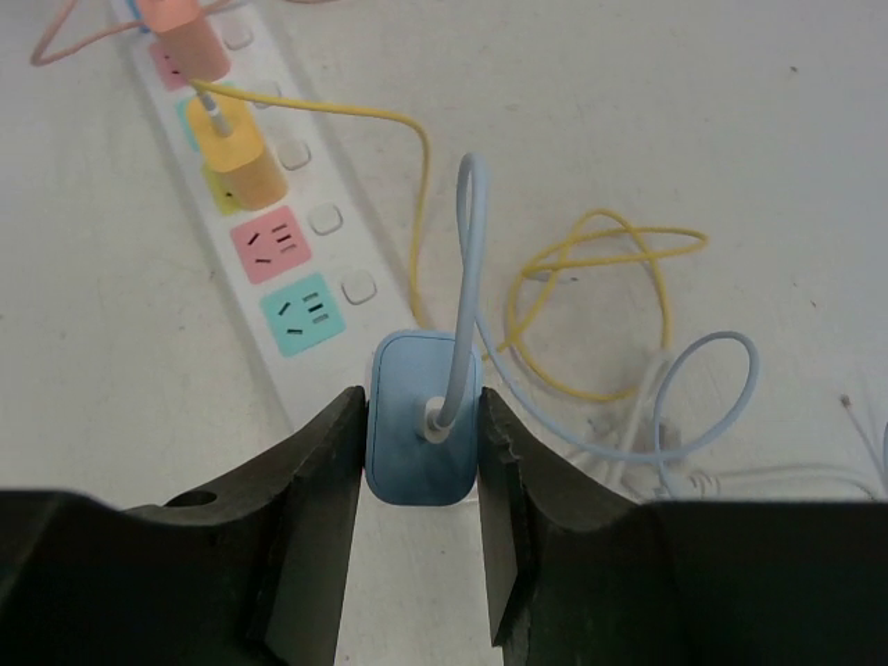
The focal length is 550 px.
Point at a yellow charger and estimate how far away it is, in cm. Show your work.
Pixel: (236, 151)
Edges: (207, 163), (261, 136)
Span in the image = √((261 − 207)² + (163 − 136)²) = 60 px
Actual span ≈ 2.7 cm
Depth = focal length × actual span ÷ span in the image = 550 × 2.7 ÷ 60 = 24.8 cm
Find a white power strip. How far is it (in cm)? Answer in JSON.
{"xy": [312, 283], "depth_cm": 27.5}
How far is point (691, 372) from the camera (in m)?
0.298
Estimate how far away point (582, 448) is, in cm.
28.7
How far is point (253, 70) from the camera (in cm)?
30.1
